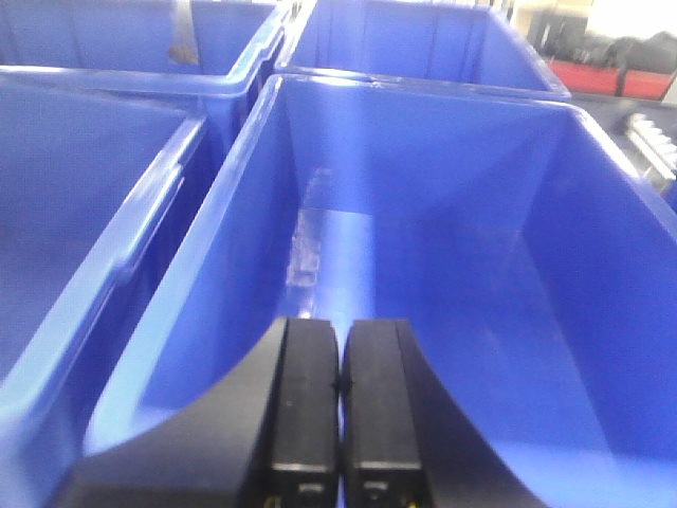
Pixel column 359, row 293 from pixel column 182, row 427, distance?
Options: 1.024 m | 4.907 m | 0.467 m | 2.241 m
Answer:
0.467 m
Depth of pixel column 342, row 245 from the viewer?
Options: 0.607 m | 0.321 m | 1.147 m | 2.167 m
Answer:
0.607 m
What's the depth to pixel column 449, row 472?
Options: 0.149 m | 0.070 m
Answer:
0.070 m
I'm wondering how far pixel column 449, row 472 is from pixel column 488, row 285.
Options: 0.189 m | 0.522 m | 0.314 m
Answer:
0.522 m
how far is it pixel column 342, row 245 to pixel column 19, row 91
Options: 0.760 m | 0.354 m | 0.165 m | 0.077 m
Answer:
0.354 m
